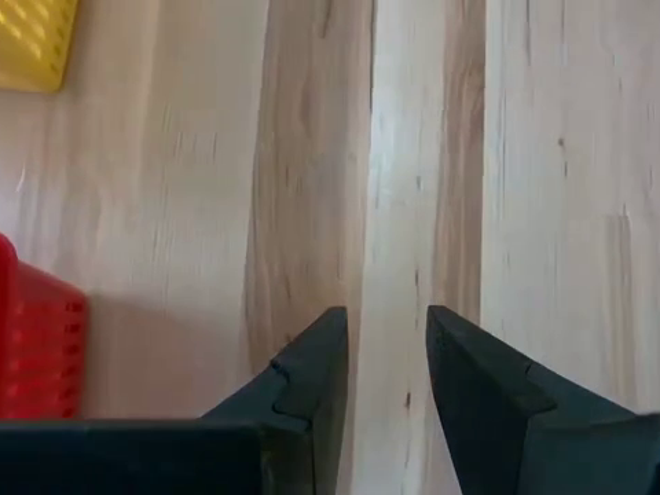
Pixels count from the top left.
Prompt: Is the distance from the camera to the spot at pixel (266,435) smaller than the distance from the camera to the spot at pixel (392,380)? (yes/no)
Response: Yes.

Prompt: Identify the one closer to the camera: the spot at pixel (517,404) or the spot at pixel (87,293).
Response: spot at pixel (517,404)

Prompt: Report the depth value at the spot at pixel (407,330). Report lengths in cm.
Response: 16.3

